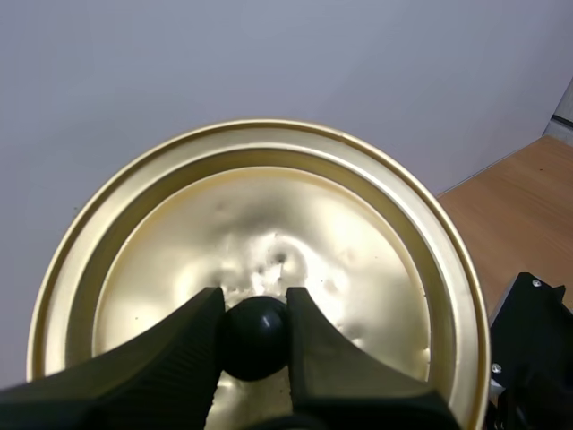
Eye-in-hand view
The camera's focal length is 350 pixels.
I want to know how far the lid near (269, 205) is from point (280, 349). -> From the lid near (269, 205) to point (280, 349) it is 6 cm.
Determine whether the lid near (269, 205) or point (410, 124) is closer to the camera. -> Between the lid near (269, 205) and point (410, 124), the one closer to the camera is the lid near (269, 205).
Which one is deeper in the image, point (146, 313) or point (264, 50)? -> Ranking point (264, 50) and point (146, 313) by depth, the farther comes out as point (264, 50).
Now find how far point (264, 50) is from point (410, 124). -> The distance from point (410, 124) to point (264, 50) is 23 cm.
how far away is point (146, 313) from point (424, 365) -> Straight-line distance, point (424, 365) to point (146, 313): 11 cm.
